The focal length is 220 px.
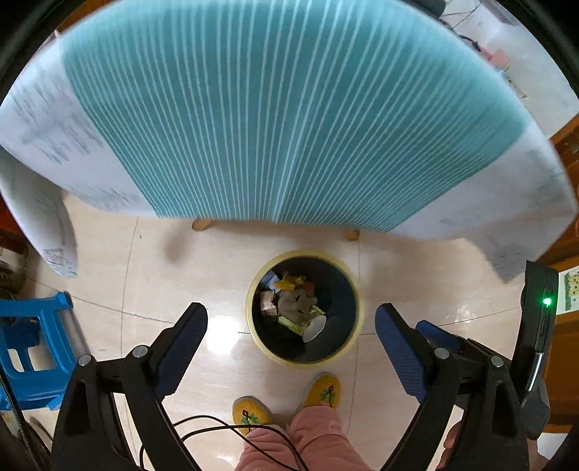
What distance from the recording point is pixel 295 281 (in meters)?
0.56

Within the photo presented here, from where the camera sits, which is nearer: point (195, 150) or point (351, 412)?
point (195, 150)

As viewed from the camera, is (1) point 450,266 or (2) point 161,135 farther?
(1) point 450,266

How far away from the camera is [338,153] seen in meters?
0.11

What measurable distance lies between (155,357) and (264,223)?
2.137ft

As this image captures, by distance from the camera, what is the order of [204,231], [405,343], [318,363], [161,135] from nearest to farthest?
1. [405,343]
2. [161,135]
3. [318,363]
4. [204,231]

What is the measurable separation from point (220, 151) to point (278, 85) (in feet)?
0.18

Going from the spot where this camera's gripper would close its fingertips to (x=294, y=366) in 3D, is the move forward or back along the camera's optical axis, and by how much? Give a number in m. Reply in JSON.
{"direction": "forward", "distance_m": 0.249}

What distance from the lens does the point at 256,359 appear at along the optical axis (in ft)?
1.94

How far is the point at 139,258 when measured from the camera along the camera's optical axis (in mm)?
616

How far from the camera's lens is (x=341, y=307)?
513 millimetres

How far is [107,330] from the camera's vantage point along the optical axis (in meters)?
0.53

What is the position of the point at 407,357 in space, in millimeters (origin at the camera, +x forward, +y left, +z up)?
(73, -48, -46)

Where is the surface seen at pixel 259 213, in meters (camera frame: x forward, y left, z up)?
(0.189, 0.025, 0.028)

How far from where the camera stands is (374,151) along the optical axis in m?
0.10

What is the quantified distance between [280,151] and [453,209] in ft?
0.49

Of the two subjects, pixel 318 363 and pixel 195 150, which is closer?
pixel 195 150

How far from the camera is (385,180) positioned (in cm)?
12.9

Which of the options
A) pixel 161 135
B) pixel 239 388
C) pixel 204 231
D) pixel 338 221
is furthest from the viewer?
pixel 204 231

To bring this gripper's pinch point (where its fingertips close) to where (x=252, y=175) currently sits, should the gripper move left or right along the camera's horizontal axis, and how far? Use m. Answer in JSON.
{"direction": "left", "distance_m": 0.023}

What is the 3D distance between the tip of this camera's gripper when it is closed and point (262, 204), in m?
0.08

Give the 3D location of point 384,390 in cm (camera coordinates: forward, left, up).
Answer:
(60.6, -33.6, -50.8)

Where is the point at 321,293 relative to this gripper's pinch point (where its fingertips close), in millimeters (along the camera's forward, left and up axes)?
(491, -95, -103)

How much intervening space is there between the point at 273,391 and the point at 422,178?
67.5cm

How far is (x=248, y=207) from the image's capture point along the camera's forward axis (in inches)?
6.99

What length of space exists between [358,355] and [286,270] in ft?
1.26

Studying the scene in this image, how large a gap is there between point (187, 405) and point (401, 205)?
75.8 cm
